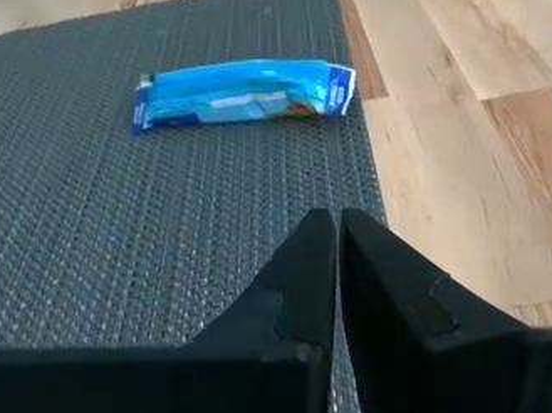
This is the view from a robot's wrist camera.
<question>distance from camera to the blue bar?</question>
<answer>Maybe 0.302m.</answer>
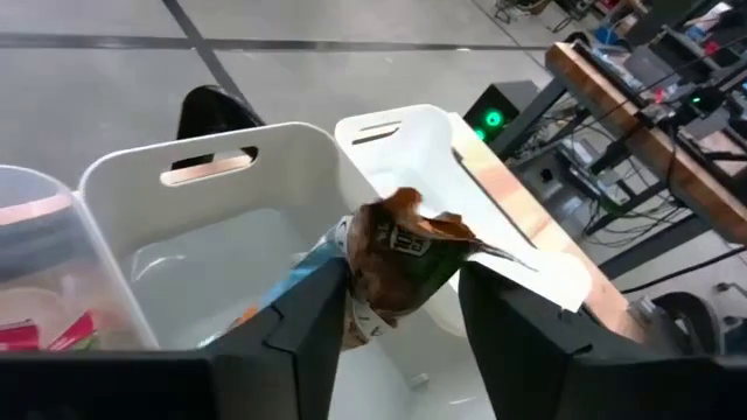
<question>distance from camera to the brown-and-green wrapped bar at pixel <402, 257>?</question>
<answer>Maybe 0.092m.</answer>
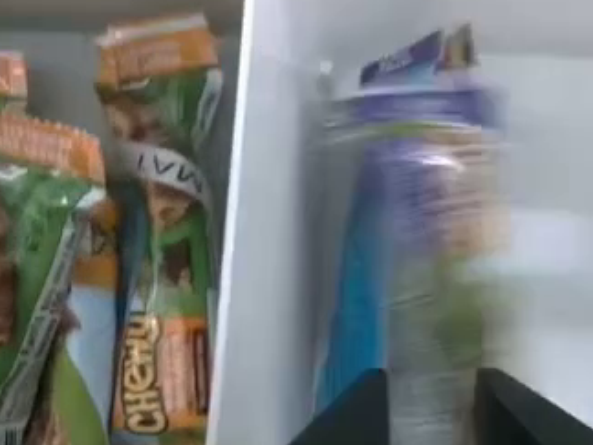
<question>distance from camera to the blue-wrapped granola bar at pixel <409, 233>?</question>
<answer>Maybe 0.112m.</answer>
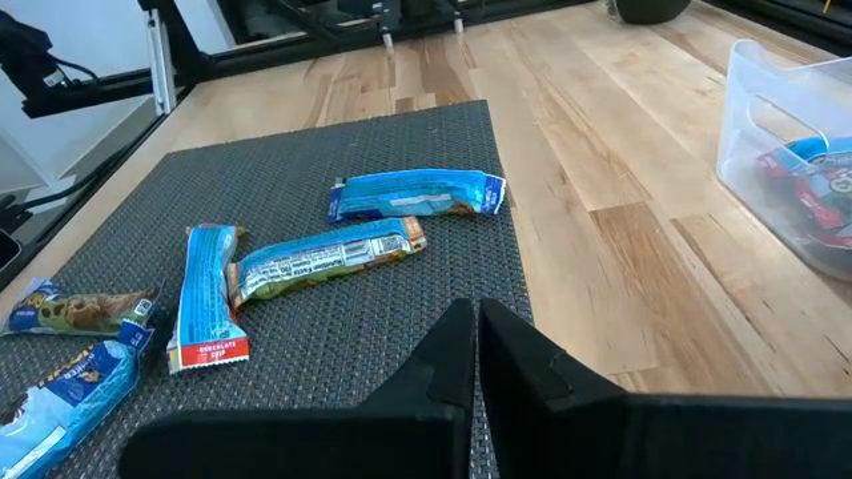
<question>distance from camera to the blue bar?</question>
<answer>Maybe 0.297m.</answer>
